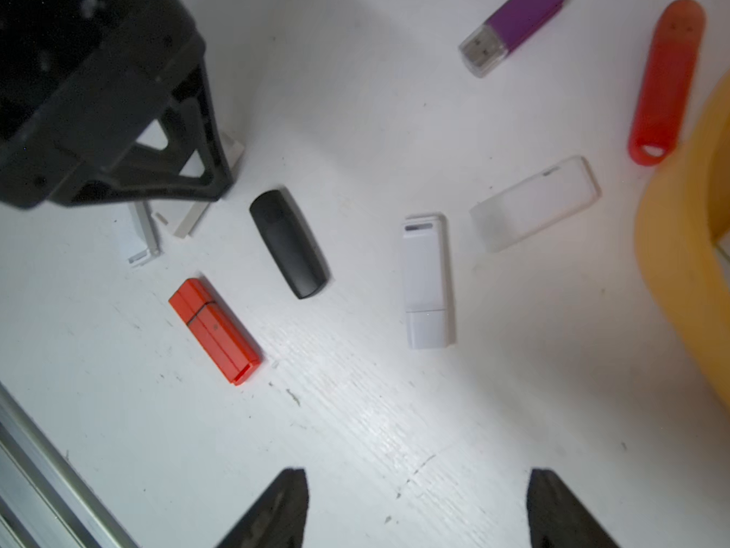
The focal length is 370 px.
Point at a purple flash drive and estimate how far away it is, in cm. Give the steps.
Location: (539, 1)
Endpoints: (501, 6), (528, 36)
Apparent size = sqrt((528 - 501)**2 + (36 - 6)**2) = 40 px
Actual size ~ 1.8 cm
Distance from the camera = focal length * actual size / apparent size = 370 * 1.8 / 40 = 16.6 cm
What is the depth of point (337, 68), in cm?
17.6
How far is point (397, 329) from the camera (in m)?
0.171
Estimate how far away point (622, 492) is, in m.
0.155
